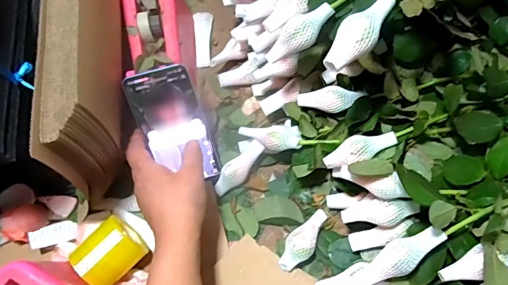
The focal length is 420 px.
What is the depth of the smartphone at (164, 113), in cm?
50.1
